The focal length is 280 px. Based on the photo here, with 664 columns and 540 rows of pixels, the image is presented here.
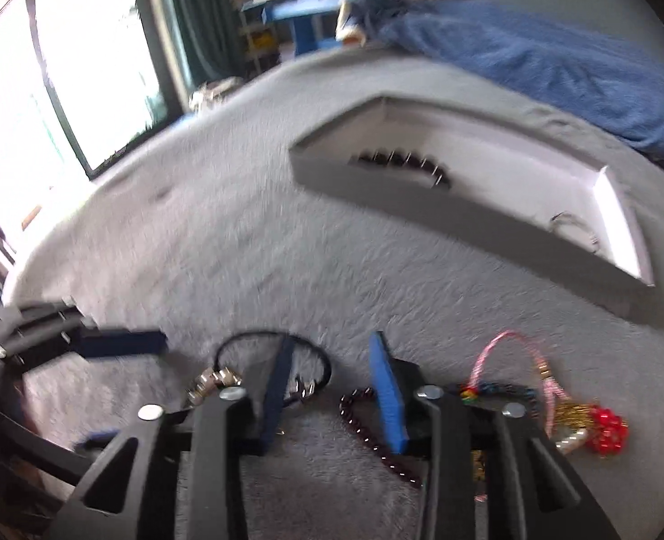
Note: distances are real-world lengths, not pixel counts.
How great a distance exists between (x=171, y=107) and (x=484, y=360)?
2.25m

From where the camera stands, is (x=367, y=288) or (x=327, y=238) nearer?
(x=367, y=288)

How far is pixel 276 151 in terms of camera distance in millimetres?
282

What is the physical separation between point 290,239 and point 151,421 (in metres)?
0.15

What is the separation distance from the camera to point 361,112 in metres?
0.27

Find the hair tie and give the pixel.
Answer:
(273, 338)

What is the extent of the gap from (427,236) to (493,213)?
0.05 m

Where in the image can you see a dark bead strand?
(369, 434)

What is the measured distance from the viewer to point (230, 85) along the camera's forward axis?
4.301 feet

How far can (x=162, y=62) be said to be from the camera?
1.25 m

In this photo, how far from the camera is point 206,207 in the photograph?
0.751 feet

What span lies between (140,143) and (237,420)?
2.16m

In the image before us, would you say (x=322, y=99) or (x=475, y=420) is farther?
(x=322, y=99)

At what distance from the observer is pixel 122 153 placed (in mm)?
1408

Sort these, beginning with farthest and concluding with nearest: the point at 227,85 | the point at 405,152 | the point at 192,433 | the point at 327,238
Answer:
1. the point at 227,85
2. the point at 405,152
3. the point at 327,238
4. the point at 192,433

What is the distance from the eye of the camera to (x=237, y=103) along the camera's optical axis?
41.9cm

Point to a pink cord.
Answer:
(513, 370)

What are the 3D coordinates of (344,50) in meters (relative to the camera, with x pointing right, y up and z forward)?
(0.036, 0.624, 0.612)

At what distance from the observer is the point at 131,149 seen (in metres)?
1.45

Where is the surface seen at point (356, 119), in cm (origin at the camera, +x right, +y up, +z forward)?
(2.7, 16.2, 26.9)
